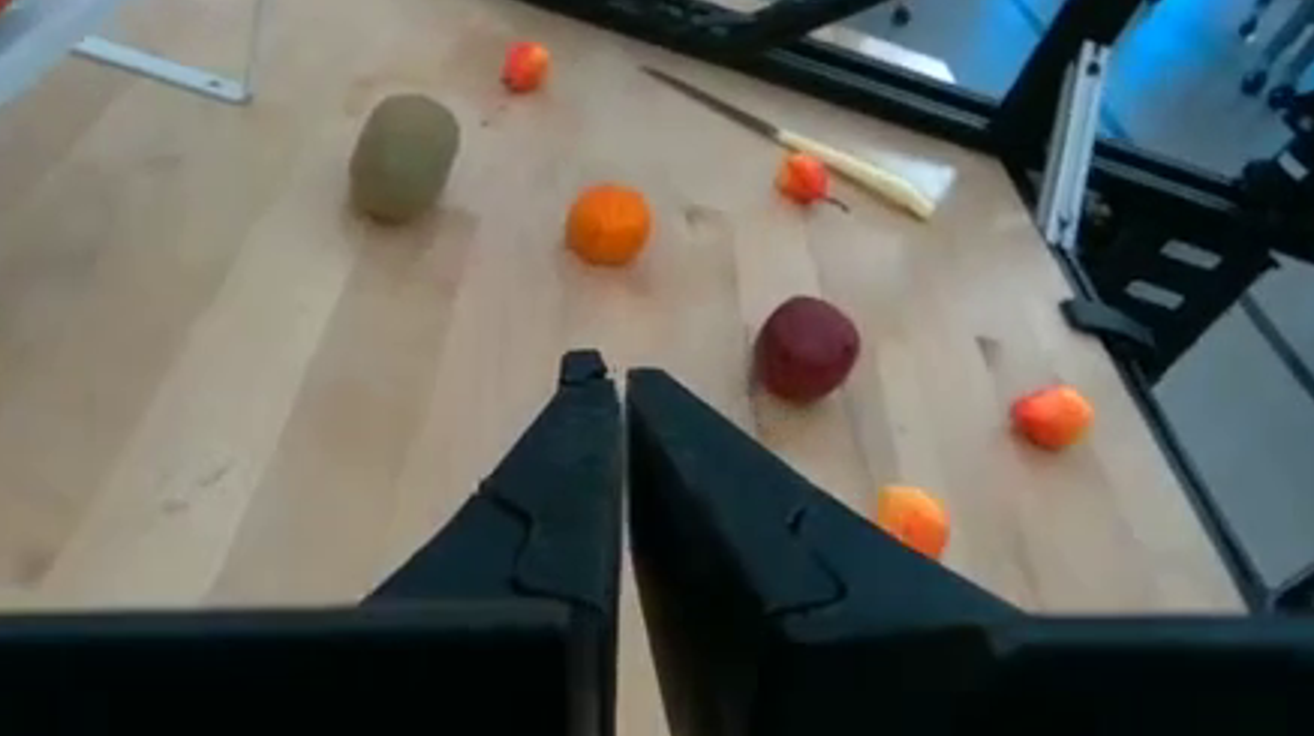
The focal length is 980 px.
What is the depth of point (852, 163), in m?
0.641
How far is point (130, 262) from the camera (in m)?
0.396
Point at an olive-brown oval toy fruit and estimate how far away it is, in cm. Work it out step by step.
Location: (407, 142)
Opposite edges: (379, 217), (427, 97)
Size in pixels = √((427 − 379)² + (217 − 97)²) = 129 px
Physical size ≈ 6.5 cm
Depth = focal length × physical size / size in pixels = 980 × 6.5 / 129 = 49.4 cm
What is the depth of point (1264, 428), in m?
2.237
